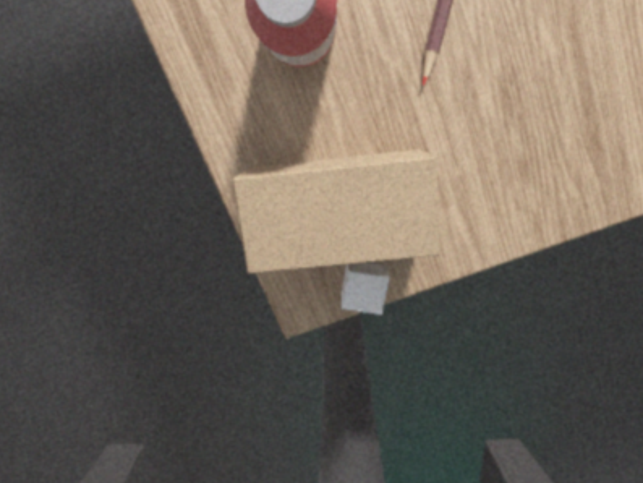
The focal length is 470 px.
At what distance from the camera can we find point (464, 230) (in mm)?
376

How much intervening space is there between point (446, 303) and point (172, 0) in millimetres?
1038

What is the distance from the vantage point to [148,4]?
1.120 feet

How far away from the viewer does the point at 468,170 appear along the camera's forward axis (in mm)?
365

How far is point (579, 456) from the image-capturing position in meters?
1.333

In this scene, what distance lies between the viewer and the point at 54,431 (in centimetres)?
135.2

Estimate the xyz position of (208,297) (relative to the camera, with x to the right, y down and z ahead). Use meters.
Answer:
(-0.298, 0.153, 1.234)

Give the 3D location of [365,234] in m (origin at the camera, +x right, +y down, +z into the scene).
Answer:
(0.029, -0.003, 0.309)

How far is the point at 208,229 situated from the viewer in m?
1.188

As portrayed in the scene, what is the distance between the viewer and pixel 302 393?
1.300m

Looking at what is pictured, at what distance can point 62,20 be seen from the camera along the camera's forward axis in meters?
1.077
